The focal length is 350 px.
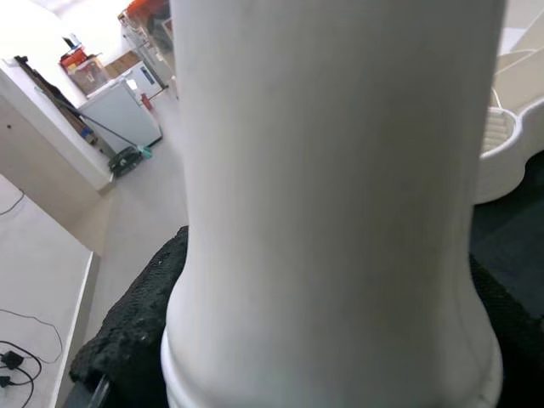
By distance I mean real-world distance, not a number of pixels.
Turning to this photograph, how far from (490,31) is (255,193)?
0.043 m

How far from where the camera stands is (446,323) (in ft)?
0.209

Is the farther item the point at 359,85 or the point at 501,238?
the point at 501,238

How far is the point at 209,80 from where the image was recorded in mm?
55

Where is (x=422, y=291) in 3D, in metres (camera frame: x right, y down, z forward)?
(0.027, 0.016, 0.062)

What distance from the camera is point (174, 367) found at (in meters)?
0.061

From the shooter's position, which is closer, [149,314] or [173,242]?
[149,314]

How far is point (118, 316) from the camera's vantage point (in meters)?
0.063

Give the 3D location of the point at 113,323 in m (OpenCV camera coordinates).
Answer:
(-0.029, 0.021, 0.062)

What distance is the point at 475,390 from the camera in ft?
0.199

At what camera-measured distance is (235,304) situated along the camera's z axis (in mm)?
61

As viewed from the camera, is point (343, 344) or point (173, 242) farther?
point (173, 242)

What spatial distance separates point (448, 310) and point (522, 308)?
0.015 m

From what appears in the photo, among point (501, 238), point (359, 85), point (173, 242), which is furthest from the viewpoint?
point (501, 238)

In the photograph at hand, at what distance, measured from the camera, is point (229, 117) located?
5.5 centimetres

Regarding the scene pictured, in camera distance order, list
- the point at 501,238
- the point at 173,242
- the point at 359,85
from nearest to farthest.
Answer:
the point at 359,85, the point at 173,242, the point at 501,238

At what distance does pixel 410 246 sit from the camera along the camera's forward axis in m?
0.059

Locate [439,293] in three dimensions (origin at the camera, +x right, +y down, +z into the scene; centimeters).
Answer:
(3.0, 1.6, 6.3)

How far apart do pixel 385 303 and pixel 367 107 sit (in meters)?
0.033

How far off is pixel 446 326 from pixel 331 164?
39mm

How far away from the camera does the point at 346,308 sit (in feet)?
0.191

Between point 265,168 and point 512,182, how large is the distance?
0.232 metres
